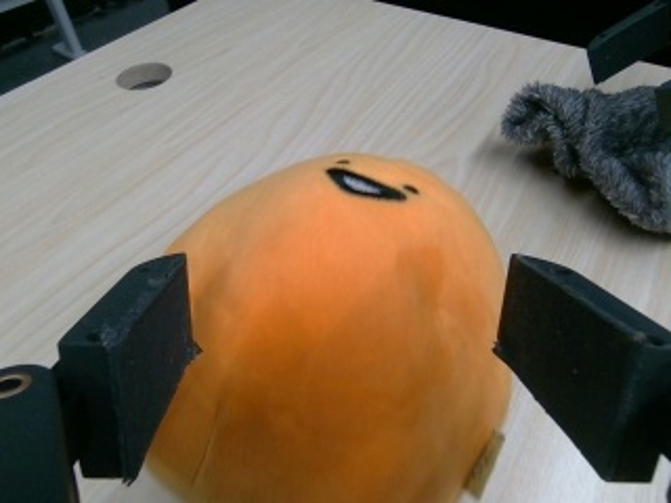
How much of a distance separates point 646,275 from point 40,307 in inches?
12.87

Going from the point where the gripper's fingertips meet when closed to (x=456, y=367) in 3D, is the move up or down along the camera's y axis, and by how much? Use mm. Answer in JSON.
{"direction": "down", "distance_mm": 19}

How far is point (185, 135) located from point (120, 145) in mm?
48

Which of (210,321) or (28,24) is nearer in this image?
(210,321)

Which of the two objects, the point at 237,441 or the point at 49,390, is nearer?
the point at 49,390

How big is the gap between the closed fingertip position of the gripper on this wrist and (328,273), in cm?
2.0

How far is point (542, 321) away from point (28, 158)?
1.189 feet

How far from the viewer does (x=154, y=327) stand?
7.6cm

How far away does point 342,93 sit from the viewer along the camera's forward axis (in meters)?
0.374

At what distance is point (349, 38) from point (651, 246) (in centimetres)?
31.3

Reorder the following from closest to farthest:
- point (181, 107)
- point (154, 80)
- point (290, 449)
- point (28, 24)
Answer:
point (290, 449)
point (181, 107)
point (154, 80)
point (28, 24)

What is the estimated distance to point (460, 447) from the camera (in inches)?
4.82

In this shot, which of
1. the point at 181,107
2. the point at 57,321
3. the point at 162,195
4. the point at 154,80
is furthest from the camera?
the point at 154,80

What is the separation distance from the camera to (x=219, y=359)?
0.092 meters

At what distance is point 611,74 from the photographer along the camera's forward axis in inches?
9.98

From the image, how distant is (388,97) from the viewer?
1.216 ft

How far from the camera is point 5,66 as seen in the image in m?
1.803

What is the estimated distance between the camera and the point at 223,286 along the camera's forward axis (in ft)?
0.322

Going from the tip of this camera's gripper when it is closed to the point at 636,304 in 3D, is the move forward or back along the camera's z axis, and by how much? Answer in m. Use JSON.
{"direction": "forward", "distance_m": 0.126}

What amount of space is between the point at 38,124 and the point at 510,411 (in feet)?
1.269

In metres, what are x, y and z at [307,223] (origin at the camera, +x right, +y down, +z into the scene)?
(-0.006, -0.006, 0.100)

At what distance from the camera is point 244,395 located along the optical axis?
0.091 meters

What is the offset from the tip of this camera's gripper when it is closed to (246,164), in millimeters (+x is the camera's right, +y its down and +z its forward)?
(-65, -68, 200)

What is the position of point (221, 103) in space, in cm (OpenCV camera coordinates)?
(-9.4, -12.1, 36.6)

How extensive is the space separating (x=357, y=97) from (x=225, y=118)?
0.352 ft

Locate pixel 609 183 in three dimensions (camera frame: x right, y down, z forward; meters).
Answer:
(0.149, -0.037, 0.257)
